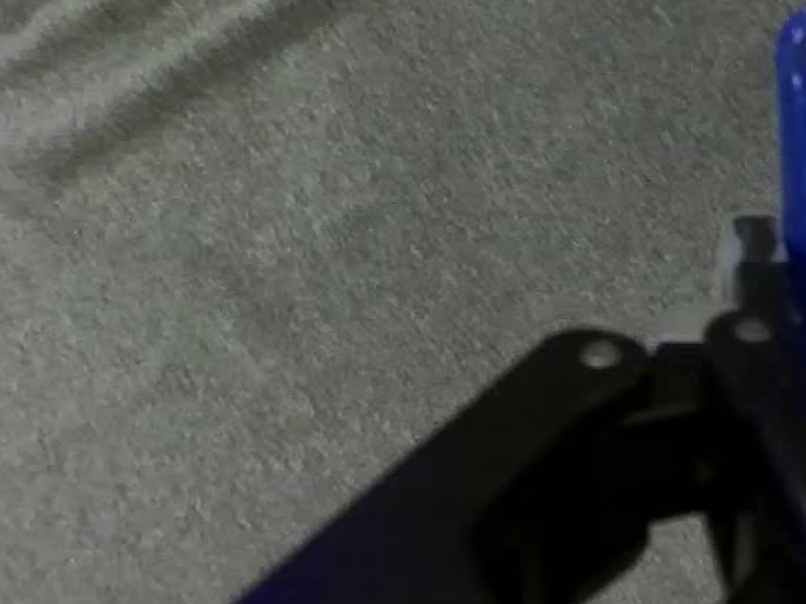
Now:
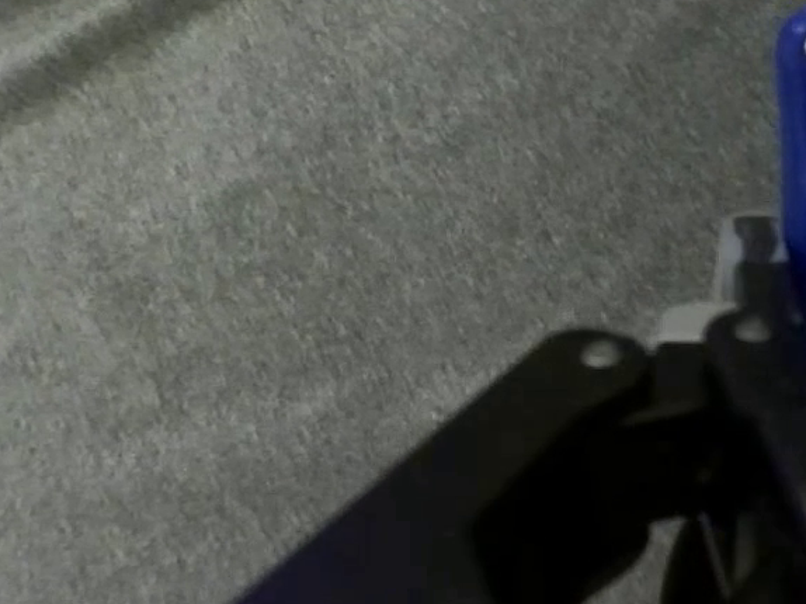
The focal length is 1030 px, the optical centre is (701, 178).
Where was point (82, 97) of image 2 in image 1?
[186, 125]
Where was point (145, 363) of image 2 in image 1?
[295, 378]
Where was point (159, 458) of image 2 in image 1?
[325, 463]
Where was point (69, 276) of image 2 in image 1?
[208, 300]
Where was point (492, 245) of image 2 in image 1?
[609, 263]
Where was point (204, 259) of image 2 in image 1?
[336, 281]
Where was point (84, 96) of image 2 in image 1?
[189, 123]
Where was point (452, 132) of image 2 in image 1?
[560, 158]
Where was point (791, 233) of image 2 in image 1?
on the gripper
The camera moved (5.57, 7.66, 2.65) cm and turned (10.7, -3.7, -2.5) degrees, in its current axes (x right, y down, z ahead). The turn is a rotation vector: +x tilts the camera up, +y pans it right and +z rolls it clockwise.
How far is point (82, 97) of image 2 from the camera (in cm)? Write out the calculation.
In image 1: (186, 125)
Lens distortion: small
With the camera's turn undone = (186, 125) rotated by (-10.7, 3.7, 2.5) degrees = (263, 296)
Shift in y = 296 - 97 = 199 px
Pixels from centre = 296 - 178 = 118 px
Depth = (focal length · move down - pixels from centre · move ahead) / shift = (1030 · 7.66 - 118 · 2.65) / 199 = (7889.8 - 312.7) / 199 = 7577.1 / 199 = 38.1 cm
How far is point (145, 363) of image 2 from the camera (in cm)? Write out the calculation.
In image 1: (295, 378)
Lens distortion: small
With the camera's turn undone = (295, 378) rotated by (-10.7, 3.7, 2.5) degrees = (338, 563)
Shift in y = 563 - 363 = 200 px
Pixels from centre = 563 - 178 = 385 px
Depth = (focal length · move down - pixels from centre · move ahead) / shift = (1030 · 7.66 - 385 · 2.65) / 200 = (7889.8 - 1020.25) / 200 = 6869.55 / 200 = 34.3 cm
